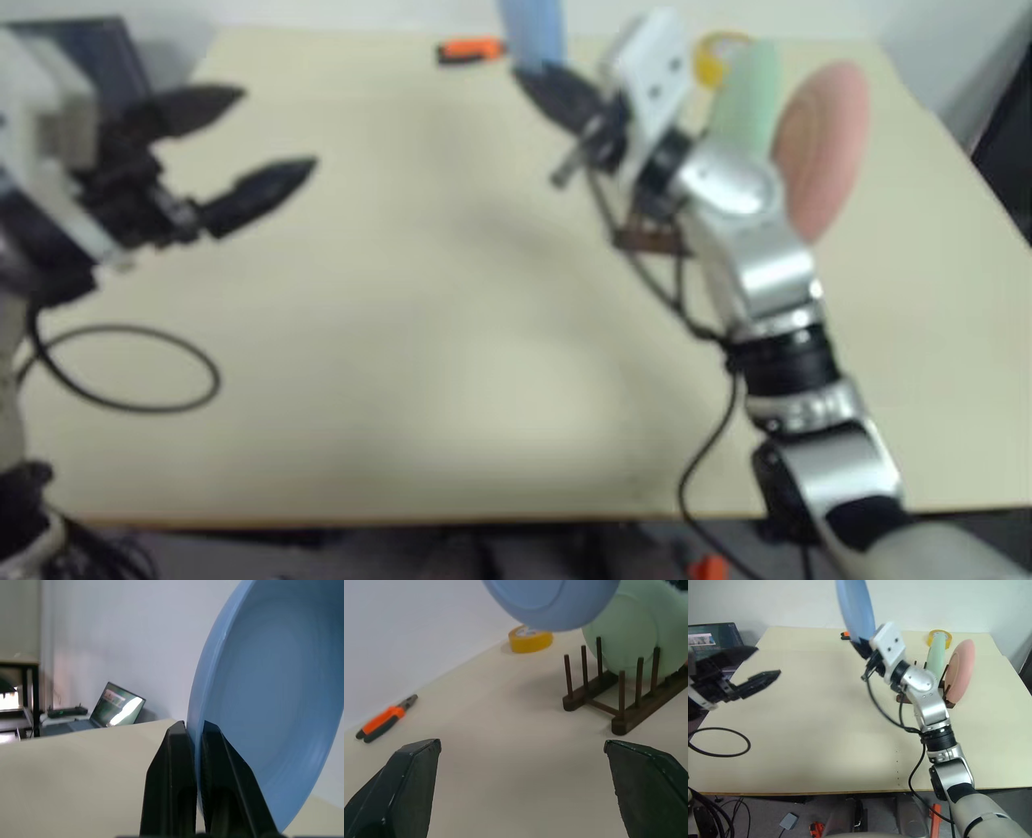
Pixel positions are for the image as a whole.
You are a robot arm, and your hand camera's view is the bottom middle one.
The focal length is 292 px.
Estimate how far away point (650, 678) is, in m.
0.395
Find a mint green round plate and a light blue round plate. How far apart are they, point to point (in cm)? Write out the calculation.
Mint green round plate: at (643, 627), depth ≈ 37.1 cm
Light blue round plate: at (544, 580), depth ≈ 23.2 cm
Difference across the image ≈ 15.0 cm
Depth difference = 37.1 - 23.2 = 13.9 cm
Total distance = sqrt(difference across the image^2 + depth difference^2) = sqrt(15.0^2 + 13.9^2) = 20.5 cm
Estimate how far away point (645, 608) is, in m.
0.358
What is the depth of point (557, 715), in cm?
45.4
